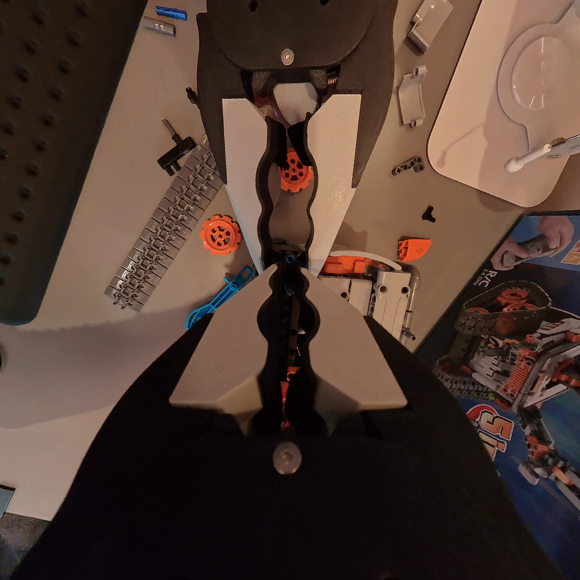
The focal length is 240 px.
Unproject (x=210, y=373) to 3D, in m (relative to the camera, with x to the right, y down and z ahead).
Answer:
(-0.023, 0.024, 0.071)

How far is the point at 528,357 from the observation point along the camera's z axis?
216 millimetres

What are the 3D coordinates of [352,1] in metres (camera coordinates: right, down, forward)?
(0.025, -0.116, 0.098)

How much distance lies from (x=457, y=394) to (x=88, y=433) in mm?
422

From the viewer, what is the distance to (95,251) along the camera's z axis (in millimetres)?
247

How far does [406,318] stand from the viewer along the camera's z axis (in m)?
0.176

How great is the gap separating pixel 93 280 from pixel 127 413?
0.839 ft

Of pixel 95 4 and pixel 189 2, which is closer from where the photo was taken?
pixel 95 4

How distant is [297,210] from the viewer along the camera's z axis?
0.261 m

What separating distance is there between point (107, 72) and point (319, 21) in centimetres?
20.6

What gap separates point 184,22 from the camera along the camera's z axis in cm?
21.0

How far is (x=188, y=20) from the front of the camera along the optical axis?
21.0 cm

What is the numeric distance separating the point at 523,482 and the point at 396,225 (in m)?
0.244

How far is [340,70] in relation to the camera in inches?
4.36

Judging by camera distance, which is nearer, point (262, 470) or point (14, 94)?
point (262, 470)

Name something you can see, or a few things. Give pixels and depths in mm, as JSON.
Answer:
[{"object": "thin black perforated beam", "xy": [287, 314], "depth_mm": 156}, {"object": "orange wedge", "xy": [414, 249], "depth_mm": 273}, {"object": "kit box", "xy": [517, 345], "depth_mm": 226}, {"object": "grey track strip", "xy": [163, 232], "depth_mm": 249}]

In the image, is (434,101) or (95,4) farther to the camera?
(434,101)

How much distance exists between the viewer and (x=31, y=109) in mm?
197
